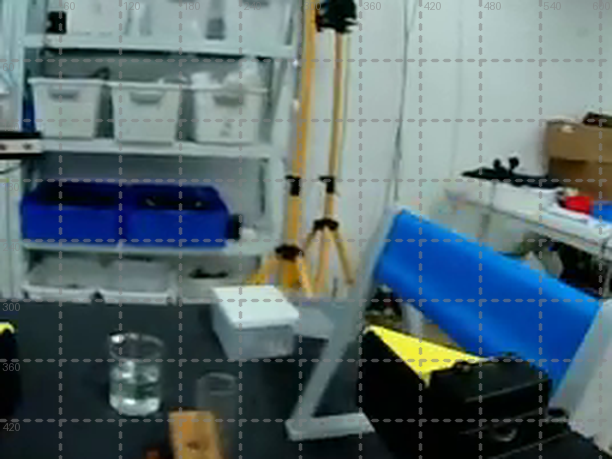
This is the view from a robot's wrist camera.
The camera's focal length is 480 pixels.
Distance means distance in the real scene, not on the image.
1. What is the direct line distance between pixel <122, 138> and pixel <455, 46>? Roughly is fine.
2.1 meters
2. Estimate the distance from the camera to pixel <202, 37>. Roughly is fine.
1.8 meters
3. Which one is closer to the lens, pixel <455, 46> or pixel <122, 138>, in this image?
Pixel <122, 138>
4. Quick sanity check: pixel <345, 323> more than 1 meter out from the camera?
Nope
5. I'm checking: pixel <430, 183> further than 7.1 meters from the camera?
Nope
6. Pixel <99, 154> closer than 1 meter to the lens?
Nope
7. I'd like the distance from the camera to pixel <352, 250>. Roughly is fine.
2.8 meters
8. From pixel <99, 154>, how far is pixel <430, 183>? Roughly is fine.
1.9 meters
